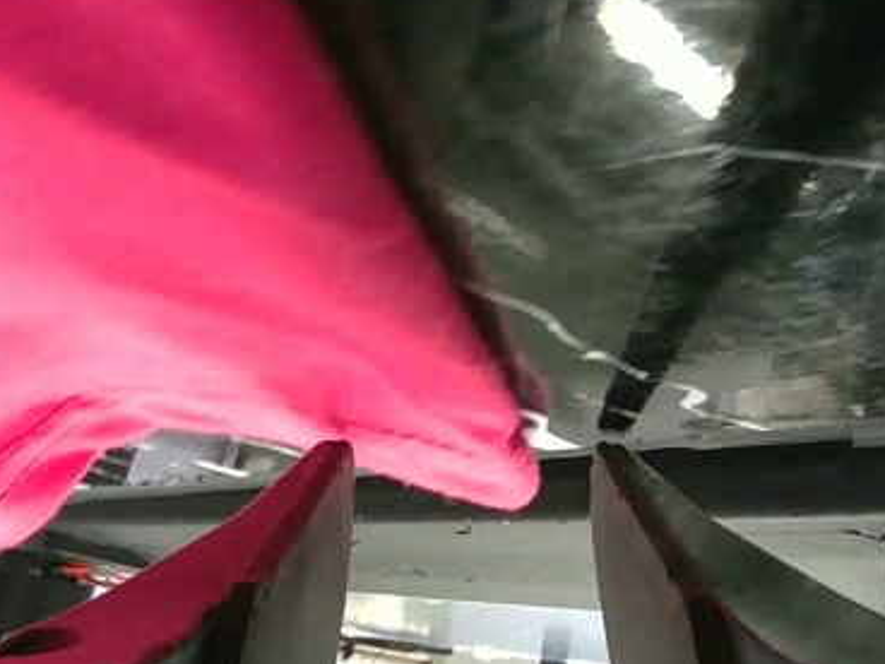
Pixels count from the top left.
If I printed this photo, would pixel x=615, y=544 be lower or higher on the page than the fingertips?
lower
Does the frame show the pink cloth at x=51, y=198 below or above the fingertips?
above
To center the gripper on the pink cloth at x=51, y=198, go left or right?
left
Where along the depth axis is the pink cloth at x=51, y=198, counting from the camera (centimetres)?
8.5 centimetres
